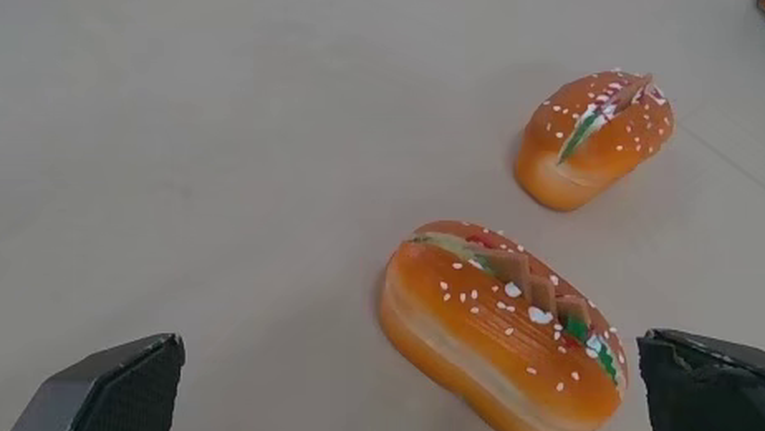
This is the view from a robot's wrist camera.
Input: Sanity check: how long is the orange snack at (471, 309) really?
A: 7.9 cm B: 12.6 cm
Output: A
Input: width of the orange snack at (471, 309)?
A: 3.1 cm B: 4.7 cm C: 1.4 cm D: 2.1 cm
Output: B
